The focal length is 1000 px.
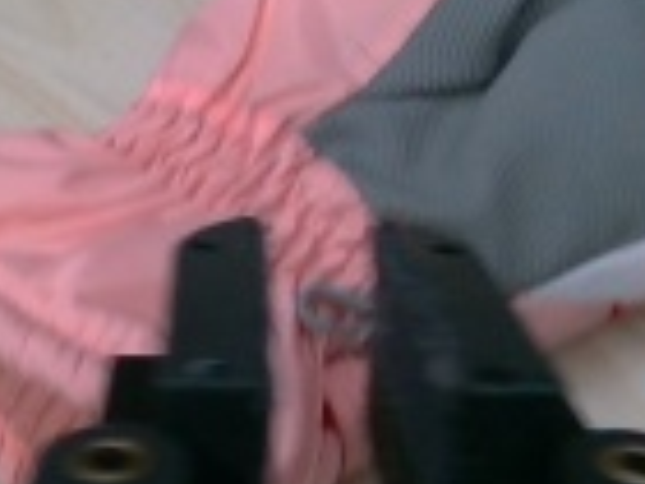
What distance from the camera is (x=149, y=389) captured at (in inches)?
3.20

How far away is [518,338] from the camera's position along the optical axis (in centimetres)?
8.7

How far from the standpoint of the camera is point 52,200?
0.16 meters

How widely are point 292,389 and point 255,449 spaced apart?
56mm

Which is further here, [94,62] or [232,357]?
[94,62]

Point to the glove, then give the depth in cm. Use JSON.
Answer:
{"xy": [463, 89], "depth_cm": 18.6}

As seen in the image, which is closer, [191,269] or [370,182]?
[191,269]

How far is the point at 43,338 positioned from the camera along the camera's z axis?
134 mm

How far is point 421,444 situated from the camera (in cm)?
8.7

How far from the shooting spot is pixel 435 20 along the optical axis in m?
0.19

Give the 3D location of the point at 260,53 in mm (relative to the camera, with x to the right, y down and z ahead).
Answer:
(-12, -34, 178)

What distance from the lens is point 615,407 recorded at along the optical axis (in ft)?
0.61

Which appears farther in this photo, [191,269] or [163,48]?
[163,48]

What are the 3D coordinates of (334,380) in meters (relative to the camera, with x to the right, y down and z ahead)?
(0.001, 0.020, 0.146)

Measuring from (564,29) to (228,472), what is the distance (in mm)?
141

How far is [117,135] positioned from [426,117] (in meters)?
0.06

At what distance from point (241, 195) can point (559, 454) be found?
0.09m

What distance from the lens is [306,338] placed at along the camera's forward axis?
142 millimetres
